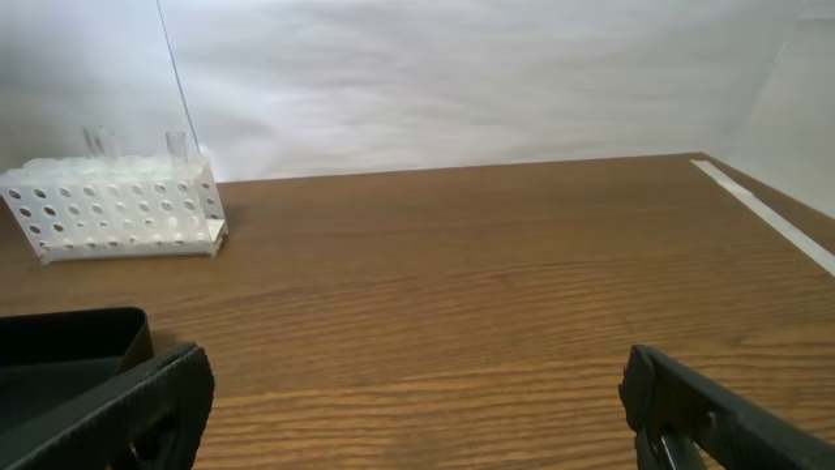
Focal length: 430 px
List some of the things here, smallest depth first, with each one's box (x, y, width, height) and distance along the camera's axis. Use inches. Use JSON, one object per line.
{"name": "black plastic bin", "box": [0, 308, 153, 127], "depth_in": 12.8}
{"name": "white test tube rack", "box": [0, 129, 227, 135], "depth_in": 16.4}

